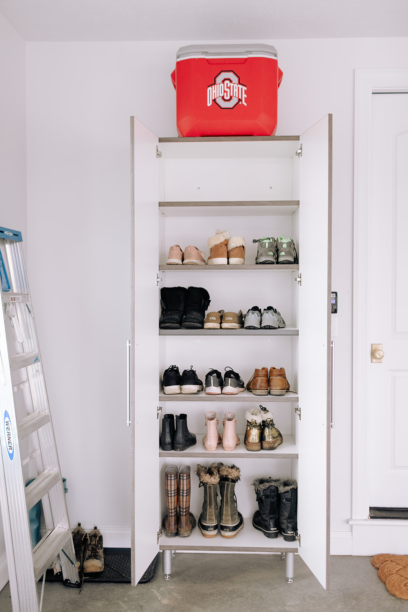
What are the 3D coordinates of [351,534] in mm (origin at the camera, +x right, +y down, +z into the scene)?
(789, 1217, 2033)

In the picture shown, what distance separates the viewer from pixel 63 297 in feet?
7.03

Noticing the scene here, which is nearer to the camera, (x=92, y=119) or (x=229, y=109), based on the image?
(x=229, y=109)

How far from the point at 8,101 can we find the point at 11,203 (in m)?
0.51

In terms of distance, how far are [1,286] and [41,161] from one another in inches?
37.3

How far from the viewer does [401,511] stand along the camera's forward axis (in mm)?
2107

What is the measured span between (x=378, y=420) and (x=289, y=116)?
1.74 meters

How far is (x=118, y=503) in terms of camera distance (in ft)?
6.95

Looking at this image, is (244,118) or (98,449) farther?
(98,449)

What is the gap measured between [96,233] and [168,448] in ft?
3.96

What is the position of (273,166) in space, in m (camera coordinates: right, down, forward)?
(0.38, -0.76, 2.07)

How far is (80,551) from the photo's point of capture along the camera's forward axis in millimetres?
1936

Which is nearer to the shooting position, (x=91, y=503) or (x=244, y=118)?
(x=244, y=118)

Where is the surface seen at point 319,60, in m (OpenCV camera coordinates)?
(0.62, -1.32, 2.05)

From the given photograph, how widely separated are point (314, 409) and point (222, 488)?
0.64m

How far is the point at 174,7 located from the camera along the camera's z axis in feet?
5.96

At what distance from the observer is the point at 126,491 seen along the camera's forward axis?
6.98 ft

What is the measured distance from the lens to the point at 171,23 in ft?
6.36

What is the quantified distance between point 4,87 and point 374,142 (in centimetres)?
195

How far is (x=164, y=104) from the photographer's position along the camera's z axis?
2.09 meters

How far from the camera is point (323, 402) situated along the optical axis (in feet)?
5.39
